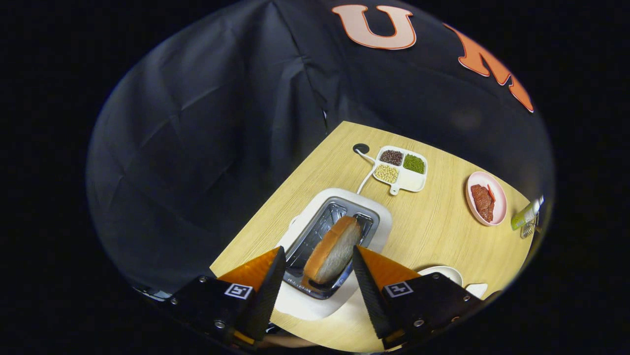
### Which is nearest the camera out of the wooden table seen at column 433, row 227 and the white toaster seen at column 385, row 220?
Looks like the white toaster.

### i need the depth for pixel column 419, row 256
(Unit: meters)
0.278 meters, roughly.

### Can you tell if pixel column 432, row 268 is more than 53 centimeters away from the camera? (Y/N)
N

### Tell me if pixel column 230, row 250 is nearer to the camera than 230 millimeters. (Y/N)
N

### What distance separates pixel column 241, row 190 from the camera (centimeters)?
76.5 centimeters or so.

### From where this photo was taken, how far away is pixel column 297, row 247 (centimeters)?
Somewhere near 20.0 centimeters.

